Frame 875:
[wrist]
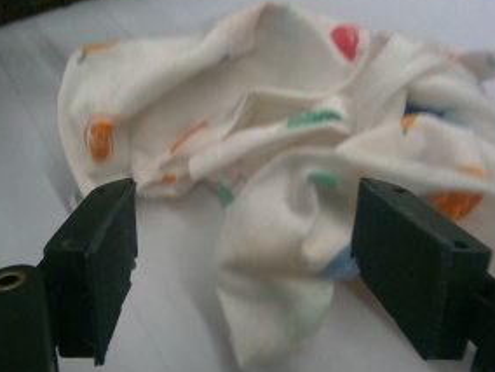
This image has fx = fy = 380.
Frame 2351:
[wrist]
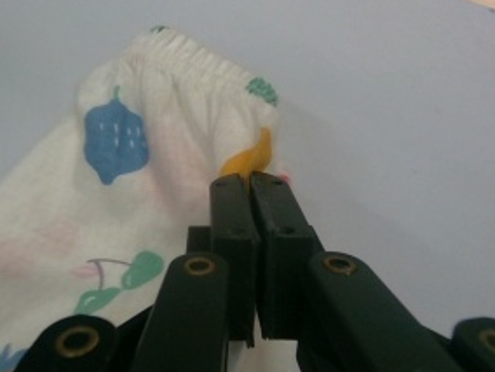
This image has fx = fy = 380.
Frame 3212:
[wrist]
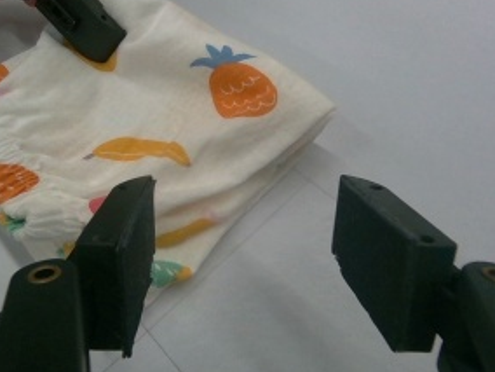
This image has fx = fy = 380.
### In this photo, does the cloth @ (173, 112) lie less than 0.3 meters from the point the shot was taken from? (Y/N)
Y

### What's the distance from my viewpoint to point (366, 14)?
0.237 meters

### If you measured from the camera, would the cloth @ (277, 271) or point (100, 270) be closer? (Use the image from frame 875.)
point (100, 270)

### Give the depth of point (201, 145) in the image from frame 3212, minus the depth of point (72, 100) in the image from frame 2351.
-0.038 meters

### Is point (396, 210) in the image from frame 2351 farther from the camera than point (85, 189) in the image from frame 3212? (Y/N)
Y

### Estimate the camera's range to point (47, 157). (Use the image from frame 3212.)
0.146 meters

